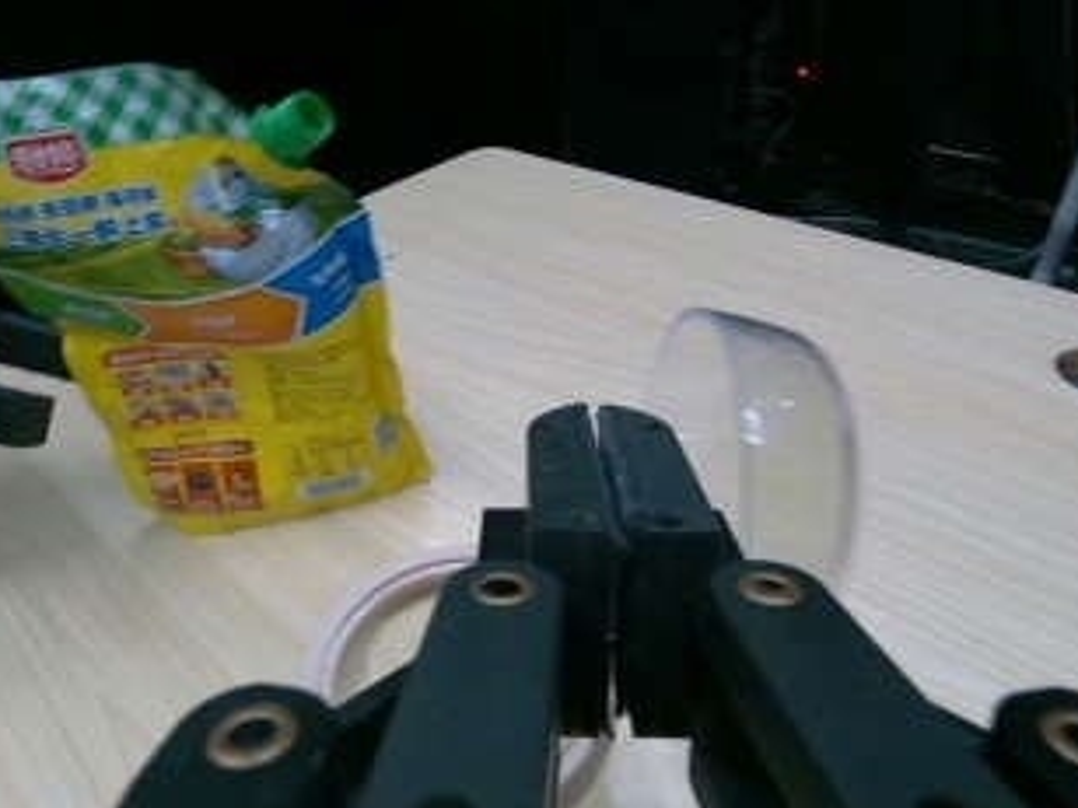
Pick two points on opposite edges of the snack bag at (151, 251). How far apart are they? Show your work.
Real size: about 19.6 cm
Opposite edges: (108, 69), (218, 528)
Size in pixels = sqrt((218 - 108)^2 + (528 - 69)^2) = 472 px
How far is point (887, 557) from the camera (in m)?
0.323
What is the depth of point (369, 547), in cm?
34.7
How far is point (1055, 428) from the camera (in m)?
0.379
